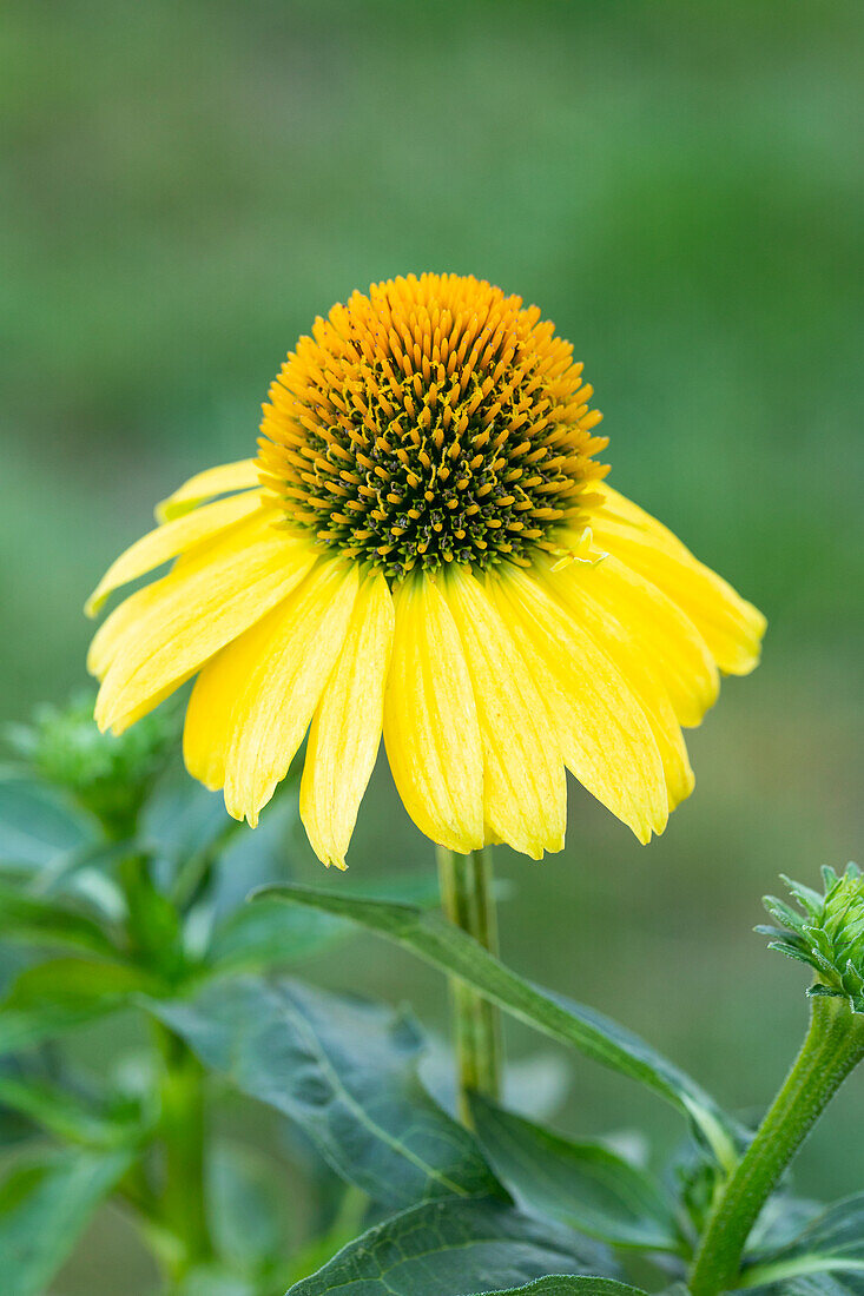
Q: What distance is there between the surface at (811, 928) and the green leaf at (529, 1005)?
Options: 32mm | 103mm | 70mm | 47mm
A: 32mm
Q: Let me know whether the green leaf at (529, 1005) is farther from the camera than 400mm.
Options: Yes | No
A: No
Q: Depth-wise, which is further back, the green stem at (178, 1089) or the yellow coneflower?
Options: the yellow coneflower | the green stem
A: the green stem
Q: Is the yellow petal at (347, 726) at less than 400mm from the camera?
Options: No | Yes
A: Yes
